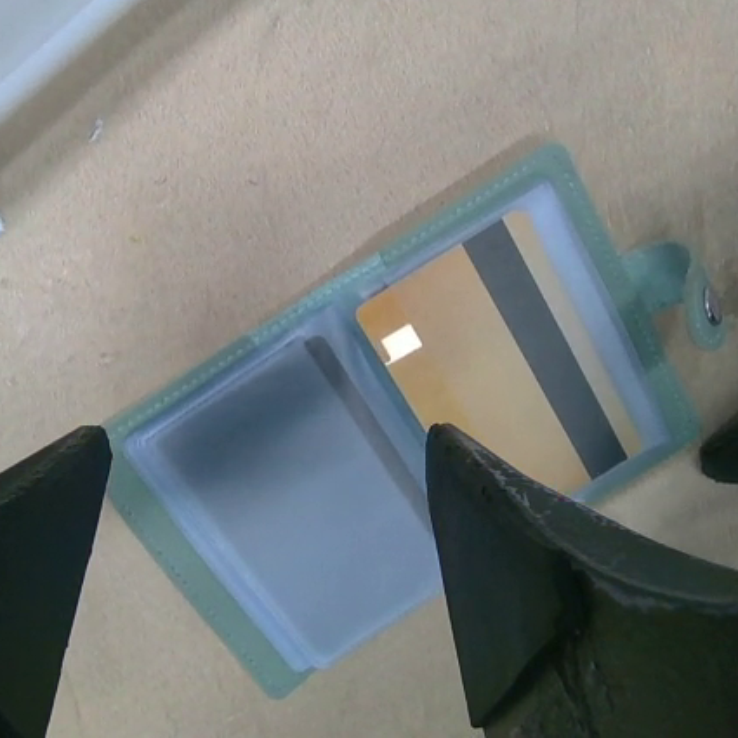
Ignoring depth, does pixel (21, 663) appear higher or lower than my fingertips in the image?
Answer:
lower
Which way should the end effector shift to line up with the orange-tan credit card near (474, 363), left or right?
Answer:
right
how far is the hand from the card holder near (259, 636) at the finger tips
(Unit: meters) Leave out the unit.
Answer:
0.094
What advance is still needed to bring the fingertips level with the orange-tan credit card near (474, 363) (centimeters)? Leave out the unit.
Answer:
4.2
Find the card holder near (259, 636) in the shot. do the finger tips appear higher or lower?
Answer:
higher
